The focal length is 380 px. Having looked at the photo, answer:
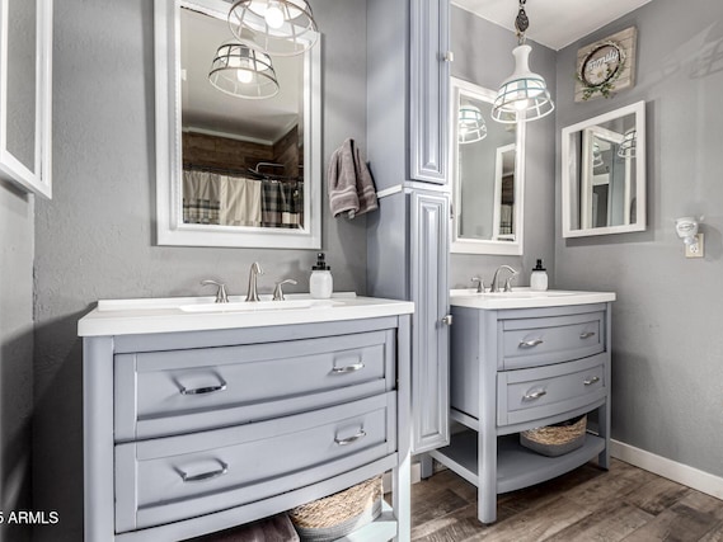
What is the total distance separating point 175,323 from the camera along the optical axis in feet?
2.94

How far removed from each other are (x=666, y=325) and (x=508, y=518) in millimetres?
1268

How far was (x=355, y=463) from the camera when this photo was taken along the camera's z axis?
1141 mm

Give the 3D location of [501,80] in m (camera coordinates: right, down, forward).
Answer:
(0.85, -1.15, 2.25)

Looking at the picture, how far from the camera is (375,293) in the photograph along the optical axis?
1.73m

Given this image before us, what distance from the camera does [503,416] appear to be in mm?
1539

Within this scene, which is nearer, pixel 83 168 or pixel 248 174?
pixel 83 168

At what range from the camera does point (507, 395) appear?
155 centimetres

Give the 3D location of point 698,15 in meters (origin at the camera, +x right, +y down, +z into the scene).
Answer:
(1.66, -1.26, 1.79)

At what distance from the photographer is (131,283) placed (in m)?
1.35

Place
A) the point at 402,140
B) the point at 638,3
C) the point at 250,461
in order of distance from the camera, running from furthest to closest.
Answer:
the point at 638,3
the point at 402,140
the point at 250,461

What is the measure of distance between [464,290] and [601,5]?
1.76 metres

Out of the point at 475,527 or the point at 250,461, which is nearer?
the point at 250,461

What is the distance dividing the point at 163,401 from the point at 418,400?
40.2 inches

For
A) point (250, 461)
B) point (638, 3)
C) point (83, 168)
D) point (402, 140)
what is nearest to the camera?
point (250, 461)

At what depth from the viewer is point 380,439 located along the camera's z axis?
3.95 ft

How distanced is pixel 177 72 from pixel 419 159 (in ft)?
3.19

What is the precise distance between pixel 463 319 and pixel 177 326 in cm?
118

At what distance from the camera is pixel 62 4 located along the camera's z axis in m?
1.27

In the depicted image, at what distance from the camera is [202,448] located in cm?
92

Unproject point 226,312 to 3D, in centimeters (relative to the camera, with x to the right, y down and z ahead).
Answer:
(-35, 11, 98)

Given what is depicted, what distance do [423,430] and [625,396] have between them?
4.26 feet

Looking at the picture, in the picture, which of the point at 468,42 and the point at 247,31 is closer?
the point at 247,31
